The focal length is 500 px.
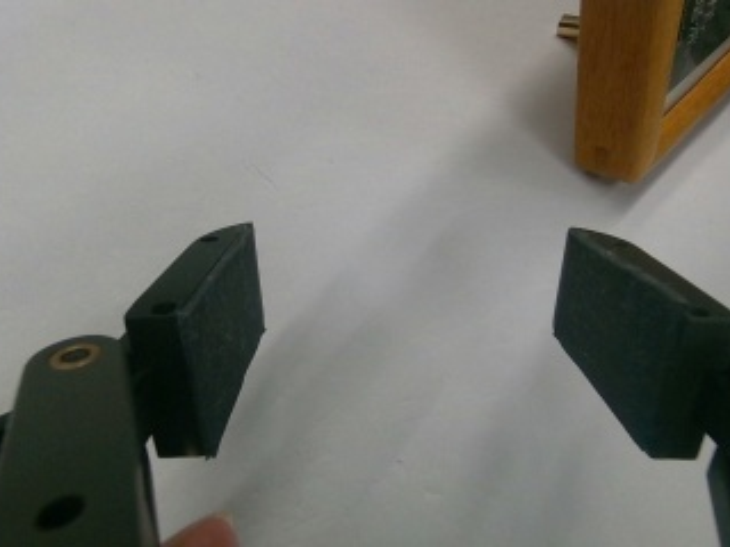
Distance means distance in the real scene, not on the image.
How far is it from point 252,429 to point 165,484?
22 millimetres

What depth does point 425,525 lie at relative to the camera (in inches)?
4.40

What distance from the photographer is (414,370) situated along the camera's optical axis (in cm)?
12.8

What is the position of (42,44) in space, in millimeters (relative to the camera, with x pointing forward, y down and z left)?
(167, -77, 108)

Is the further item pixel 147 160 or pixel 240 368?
pixel 147 160

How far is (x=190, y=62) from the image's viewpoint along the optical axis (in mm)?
169

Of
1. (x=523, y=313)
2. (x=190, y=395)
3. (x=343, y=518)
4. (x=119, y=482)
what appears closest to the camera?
(x=119, y=482)

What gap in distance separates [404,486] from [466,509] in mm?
15

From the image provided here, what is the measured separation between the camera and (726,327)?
2.70 inches

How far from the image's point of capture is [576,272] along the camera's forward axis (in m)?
0.096

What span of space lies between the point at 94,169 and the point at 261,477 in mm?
101

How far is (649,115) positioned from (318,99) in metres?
0.101

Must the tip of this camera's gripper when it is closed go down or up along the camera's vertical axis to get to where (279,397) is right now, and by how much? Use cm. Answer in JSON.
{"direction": "down", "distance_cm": 2.9}

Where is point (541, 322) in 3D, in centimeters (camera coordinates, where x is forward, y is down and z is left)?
(13.6, 1.4, -4.9)

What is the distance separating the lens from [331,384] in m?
0.125

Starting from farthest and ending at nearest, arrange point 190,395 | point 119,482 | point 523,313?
point 523,313, point 190,395, point 119,482

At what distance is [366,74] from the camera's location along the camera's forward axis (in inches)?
6.81

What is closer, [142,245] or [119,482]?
[119,482]

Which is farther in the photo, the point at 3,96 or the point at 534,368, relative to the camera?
the point at 3,96

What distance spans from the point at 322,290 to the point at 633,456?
0.294 feet

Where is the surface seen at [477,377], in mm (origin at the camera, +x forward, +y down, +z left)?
(128, 27, -29)

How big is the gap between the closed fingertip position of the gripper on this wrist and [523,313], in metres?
0.042

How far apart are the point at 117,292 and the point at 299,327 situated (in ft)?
0.160

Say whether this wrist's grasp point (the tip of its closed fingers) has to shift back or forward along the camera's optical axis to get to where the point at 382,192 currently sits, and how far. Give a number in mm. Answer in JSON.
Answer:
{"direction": "forward", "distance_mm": 40}

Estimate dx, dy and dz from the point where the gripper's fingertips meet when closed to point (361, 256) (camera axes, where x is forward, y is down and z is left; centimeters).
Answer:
(3.0, -0.7, 1.3)

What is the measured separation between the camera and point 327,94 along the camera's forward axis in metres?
0.168

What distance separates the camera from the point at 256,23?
0.179 metres
